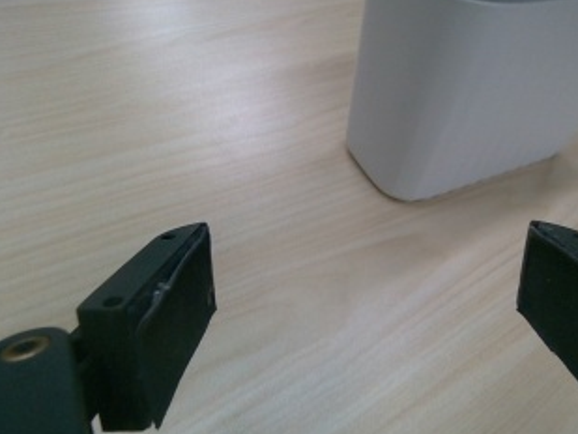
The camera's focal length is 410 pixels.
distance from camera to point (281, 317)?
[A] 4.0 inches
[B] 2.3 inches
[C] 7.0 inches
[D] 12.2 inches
C

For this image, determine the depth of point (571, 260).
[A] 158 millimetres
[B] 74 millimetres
B

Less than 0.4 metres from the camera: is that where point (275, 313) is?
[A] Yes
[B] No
A

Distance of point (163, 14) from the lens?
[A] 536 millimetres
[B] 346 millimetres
B

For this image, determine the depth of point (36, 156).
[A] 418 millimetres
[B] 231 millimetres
B

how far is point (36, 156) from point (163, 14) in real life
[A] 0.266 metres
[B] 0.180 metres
B

